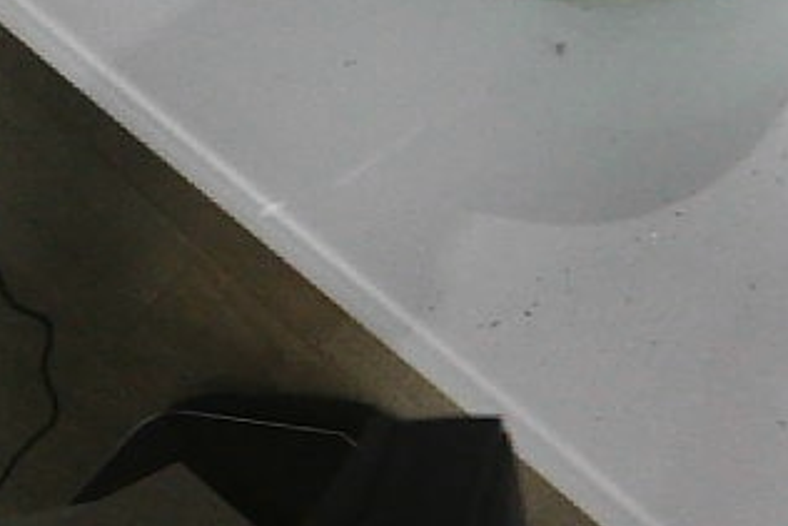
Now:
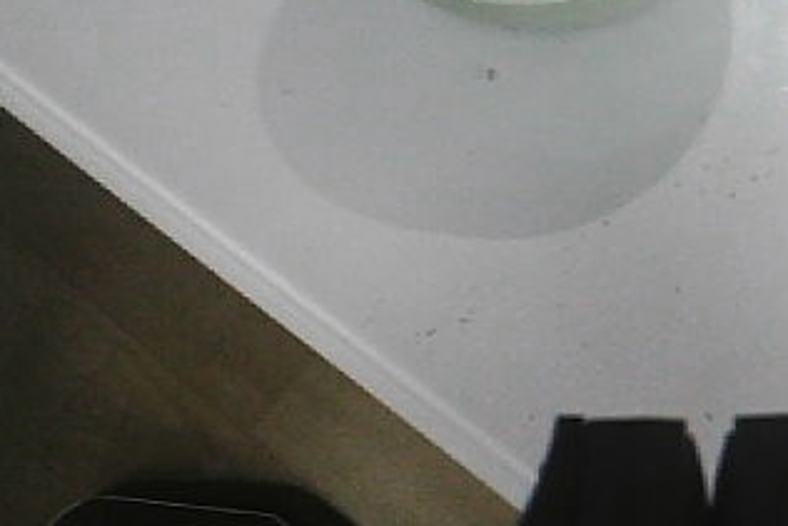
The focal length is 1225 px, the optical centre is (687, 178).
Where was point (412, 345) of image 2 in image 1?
[476, 336]
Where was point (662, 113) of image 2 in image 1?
[739, 94]
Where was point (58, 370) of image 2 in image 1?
[134, 283]
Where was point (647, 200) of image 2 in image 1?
[722, 188]
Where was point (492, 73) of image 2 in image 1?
[561, 47]
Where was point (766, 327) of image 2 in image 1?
out of view
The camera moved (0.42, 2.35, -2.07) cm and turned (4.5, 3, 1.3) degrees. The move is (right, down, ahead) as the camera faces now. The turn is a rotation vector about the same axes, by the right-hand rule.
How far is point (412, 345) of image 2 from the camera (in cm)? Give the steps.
In image 1: (476, 336)
Lens distortion: small
With the camera's turn undone = (476, 336) rotated by (-4.5, -3, -1.3) degrees = (411, 443)
Parallax in y = 443 - 345 = 98 px
Pixels from centre = 443 - 178 = 265 px
Depth = (focal length * move down - pixels from centre * move ahead) / parallax = (1225 * 2.35 - 265 * (-2.07)) / 98 = (2878.75 - (-548.55)) / 98 = 3427.3 / 98 = 35.0 cm
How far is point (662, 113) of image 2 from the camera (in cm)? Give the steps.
In image 1: (739, 94)
Lens distortion: small
With the camera's turn undone = (739, 94) rotated by (-4.5, -3, -1.3) degrees = (674, 190)
Parallax in y = 190 - 113 = 77 px
Pixels from centre = 190 - 178 = 12 px
Depth = (focal length * move down - pixels from centre * move ahead) / parallax = (1225 * 2.35 - 12 * (-2.07)) / 77 = (2878.75 - (-24.84)) / 77 = 2903.59 / 77 = 37.7 cm
